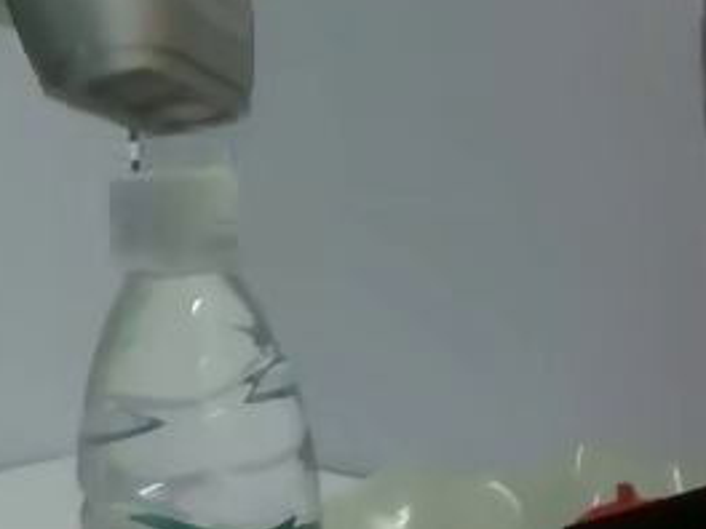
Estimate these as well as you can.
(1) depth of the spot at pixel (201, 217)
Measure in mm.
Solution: Around 386 millimeters.
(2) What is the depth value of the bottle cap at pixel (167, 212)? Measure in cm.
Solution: Around 38.3 centimeters.
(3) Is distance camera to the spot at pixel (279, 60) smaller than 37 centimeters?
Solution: No.
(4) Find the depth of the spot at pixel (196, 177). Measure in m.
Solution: Around 0.385 meters.
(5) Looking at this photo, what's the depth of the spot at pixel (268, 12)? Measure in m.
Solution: Around 0.851 meters.
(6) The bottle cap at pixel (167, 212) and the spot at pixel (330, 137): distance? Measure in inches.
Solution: Around 17.7 inches.
